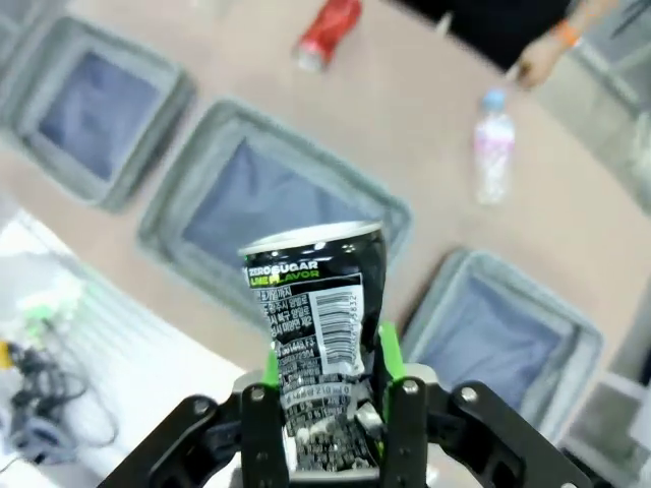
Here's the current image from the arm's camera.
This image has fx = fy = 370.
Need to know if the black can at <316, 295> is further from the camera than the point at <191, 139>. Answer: no
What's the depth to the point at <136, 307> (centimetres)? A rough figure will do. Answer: 63 cm
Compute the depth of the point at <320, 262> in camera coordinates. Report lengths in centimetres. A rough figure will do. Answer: 11 cm
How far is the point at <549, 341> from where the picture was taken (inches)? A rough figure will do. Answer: 20 in
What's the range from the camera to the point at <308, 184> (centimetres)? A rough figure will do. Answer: 49 cm
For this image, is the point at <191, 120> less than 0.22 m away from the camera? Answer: no
